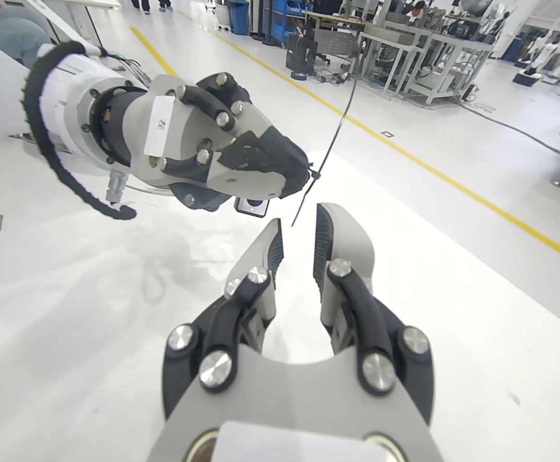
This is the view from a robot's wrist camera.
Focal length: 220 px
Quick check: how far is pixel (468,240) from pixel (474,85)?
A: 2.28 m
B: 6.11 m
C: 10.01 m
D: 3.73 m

D: 3.73 m

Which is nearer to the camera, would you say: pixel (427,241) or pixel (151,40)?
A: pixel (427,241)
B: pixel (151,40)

A: pixel (427,241)

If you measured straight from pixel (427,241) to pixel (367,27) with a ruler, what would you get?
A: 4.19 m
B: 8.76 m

A: 4.19 m

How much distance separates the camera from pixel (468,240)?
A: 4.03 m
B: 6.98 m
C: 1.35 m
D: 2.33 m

C: 1.35 m

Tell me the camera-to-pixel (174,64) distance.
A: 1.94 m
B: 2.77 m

B: 2.77 m

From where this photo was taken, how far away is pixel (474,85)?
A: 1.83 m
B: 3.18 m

B: 3.18 m

